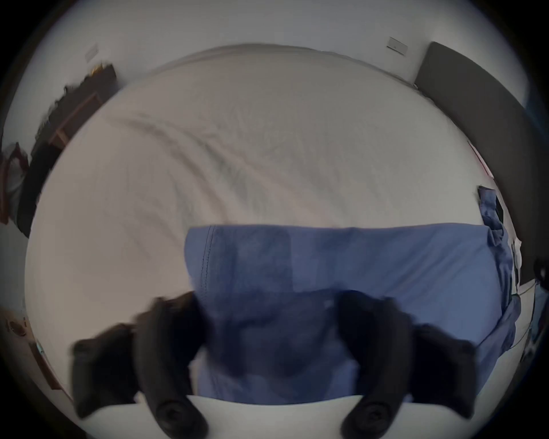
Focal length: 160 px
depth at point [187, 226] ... 4.2 inches
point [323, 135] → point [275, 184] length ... 3.5 inches
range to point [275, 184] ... 4.9 inches
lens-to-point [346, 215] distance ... 4.5 inches
